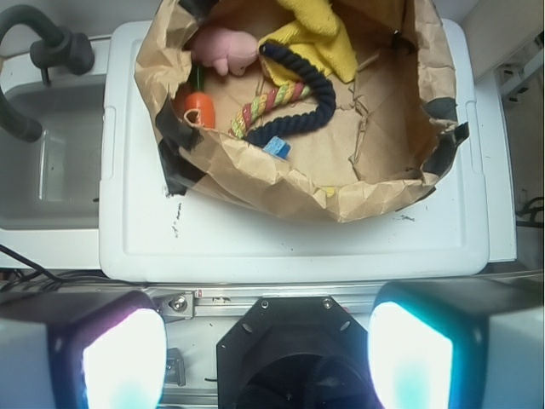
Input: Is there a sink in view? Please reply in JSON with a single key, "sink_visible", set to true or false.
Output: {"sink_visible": true}
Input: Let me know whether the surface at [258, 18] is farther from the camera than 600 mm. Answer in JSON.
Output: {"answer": false}
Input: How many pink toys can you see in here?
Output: There is one pink toy.
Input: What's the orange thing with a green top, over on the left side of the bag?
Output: a toy carrot
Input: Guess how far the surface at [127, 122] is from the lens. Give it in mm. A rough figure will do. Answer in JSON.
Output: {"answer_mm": 299}
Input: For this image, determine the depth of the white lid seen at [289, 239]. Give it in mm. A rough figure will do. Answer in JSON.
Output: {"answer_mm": 290}
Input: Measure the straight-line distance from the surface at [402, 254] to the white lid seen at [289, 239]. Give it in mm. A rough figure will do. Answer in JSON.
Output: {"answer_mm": 120}
